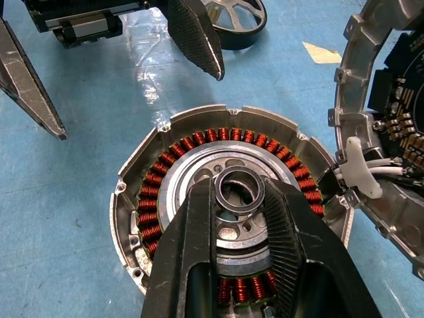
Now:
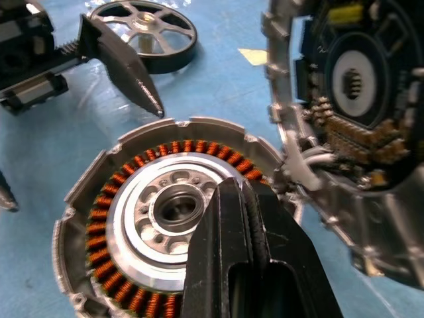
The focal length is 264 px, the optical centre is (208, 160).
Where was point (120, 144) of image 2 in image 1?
[170, 122]
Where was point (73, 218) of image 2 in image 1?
[124, 192]
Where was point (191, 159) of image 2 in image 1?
[240, 148]
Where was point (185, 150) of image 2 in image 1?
[234, 139]
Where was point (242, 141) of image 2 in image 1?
[291, 138]
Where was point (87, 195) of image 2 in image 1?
[137, 170]
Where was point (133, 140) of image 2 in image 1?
[183, 121]
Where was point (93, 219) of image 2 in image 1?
[143, 195]
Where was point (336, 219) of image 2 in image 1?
[398, 229]
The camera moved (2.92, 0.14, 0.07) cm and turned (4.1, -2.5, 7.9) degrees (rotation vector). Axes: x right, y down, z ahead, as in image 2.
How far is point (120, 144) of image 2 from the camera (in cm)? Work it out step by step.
Same point in image 1: (170, 122)
Lens distortion: small
Without the rotation = (170, 122) rotated by (-4.1, 2.5, -7.9) degrees = (178, 146)
Disparity in x = 178 − 120 = 58 px
Pixels from centre = 178 − 208 = -30 px
Depth = (focal length × move right − pixels from centre × move ahead) / disparity = (264 × 2.92 − (-30) × 0.07) / 58 = (770.88 − (-2.1)) / 58 = 772.98 / 58 = 13.3 cm
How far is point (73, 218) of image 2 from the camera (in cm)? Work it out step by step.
Same point in image 1: (124, 192)
Lens distortion: small
Without the rotation = (124, 192) rotated by (-4.1, 2.5, -7.9) degrees = (142, 221)
Disparity in x = 142 − 73 = 69 px
Pixels from centre = 142 − 208 = -66 px
Depth = (focal length × move right − pixels from centre × move ahead) / disparity = (264 × 2.92 − (-66) × 0.07) / 69 = (770.88 − (-4.62)) / 69 = 775.5 / 69 = 11.2 cm
